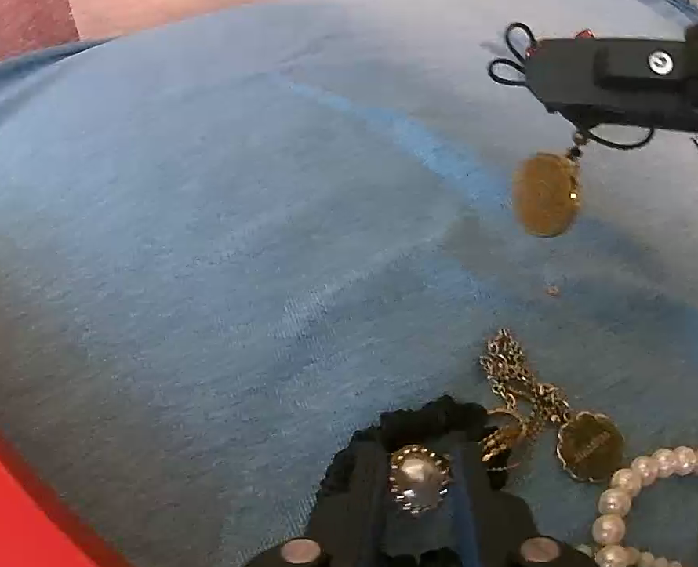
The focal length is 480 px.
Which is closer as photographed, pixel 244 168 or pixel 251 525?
pixel 251 525

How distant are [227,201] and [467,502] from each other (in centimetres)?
15.9

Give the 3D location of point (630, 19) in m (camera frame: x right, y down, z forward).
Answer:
(0.286, -0.297, 0.399)

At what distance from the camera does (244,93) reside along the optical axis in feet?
0.86

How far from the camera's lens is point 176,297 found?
6.72 inches

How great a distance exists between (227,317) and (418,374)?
6.9 centimetres

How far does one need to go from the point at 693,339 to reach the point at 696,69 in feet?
0.42

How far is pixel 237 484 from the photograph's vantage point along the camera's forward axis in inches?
5.07

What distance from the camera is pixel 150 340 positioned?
159 mm

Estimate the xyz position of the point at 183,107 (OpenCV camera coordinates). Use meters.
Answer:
(-0.098, -0.102, 0.256)

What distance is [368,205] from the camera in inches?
7.86

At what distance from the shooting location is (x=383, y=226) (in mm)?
192

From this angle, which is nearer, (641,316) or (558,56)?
(558,56)

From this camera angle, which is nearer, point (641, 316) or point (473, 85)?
point (641, 316)

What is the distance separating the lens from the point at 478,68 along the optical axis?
285 millimetres

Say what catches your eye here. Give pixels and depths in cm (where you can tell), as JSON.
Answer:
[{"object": "gold pendant", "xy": [547, 194], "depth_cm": 11.8}, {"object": "pearl brooch", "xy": [419, 477], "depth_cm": 12.1}, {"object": "pearl bracelet", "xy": [684, 515]}, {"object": "blue bed cover", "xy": [190, 248], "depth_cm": 18.6}, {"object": "black scrunchie", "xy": [425, 421], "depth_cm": 13.6}, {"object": "gold chain", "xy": [519, 382]}]

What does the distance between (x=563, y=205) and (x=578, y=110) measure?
0.084 feet

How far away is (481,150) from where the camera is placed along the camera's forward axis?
22.6 cm
